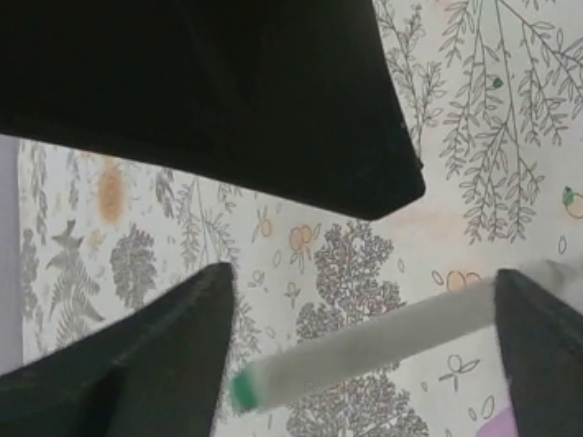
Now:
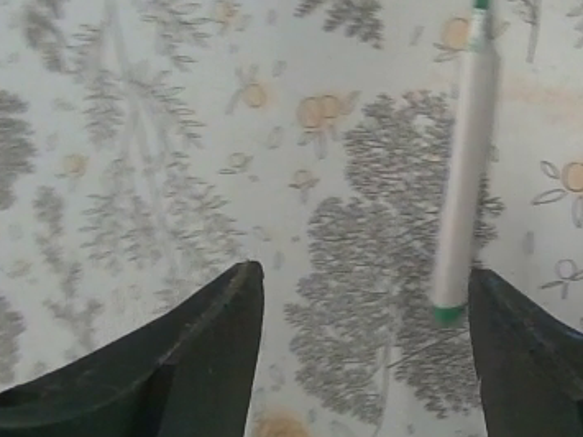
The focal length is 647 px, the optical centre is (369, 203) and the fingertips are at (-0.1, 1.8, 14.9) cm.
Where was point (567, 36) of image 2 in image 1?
[440, 172]
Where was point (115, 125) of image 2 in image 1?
[195, 252]
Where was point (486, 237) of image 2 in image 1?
[402, 336]
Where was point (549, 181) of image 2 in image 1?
[438, 287]
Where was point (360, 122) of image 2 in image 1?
[323, 245]
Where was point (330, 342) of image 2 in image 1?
[310, 424]
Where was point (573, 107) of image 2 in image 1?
[448, 226]
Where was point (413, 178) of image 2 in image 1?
[354, 287]
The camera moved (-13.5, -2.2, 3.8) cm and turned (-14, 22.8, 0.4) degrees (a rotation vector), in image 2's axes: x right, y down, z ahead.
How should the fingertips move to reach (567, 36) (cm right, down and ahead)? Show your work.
Match in image 1: (440, 172)
Lens distortion: small
Without the rotation = (440, 172) rotated by (14, -22.8, -0.4) degrees = (172, 2)
Parallax in x = 172 - 567 = -395 px
Pixels from centre = 172 - 369 = -197 px
Depth = (focal length * move right - pixels from centre * move ahead) / parallax = (647 * (-13.5) - (-197) * 3.8) / (-395) = (-8734.5 - (-748.6)) / (-395) = -7985.9 / (-395) = 20.2 cm
Right of the camera = (x - centre x) * depth / focal length = (567 - 369) * 20.2 / 647 = 6.2 cm
Down from the camera = (y - centre y) * depth / focal length = (36 - 203) * 20.2 / 647 = -5.2 cm
Offset = (right, down, depth) - fingertips = (6.2, -5.2, 20.2) - (-0.1, 1.8, 14.9) = (6.3, -7.0, 5.3) cm
Would the fingertips close on that exact spot? no
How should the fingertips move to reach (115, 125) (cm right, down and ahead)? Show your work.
Match in image 1: (195, 252)
Lens distortion: small
Without the rotation = (195, 252) rotated by (14, -22.8, -0.4) degrees = (-140, 86)
Parallax in x = -140 - 115 = -255 px
Pixels from centre = -140 - 369 = -509 px
Depth = (focal length * move right - pixels from centre * move ahead) / parallax = (647 * (-13.5) - (-509) * 3.8) / (-255) = (-8734.5 - (-1934.2)) / (-255) = -6800.3 / (-255) = 26.7 cm
Right of the camera = (x - centre x) * depth / focal length = (115 - 369) * 26.7 / 647 = -10.5 cm
Down from the camera = (y - centre y) * depth / focal length = (125 - 203) * 26.7 / 647 = -3.2 cm
Offset = (right, down, depth) - fingertips = (-10.5, -3.2, 26.7) - (-0.1, 1.8, 14.9) = (-10.4, -5.0, 11.8) cm
Would the fingertips close on that exact spot? no
